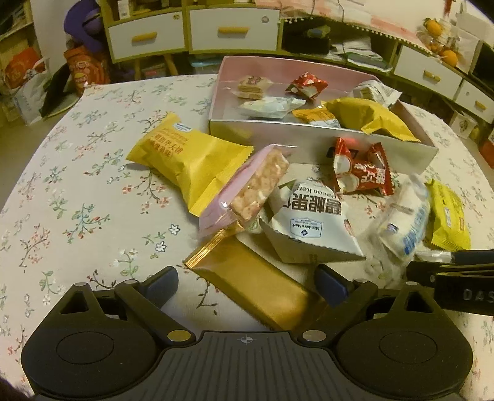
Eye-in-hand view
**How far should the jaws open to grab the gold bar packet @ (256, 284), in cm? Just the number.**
3.7

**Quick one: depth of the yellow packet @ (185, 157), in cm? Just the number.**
17.1

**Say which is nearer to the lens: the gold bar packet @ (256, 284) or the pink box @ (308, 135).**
gold bar packet

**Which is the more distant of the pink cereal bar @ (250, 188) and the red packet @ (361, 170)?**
red packet

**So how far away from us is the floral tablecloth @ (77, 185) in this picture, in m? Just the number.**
0.209

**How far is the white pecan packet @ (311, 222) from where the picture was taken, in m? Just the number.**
0.136

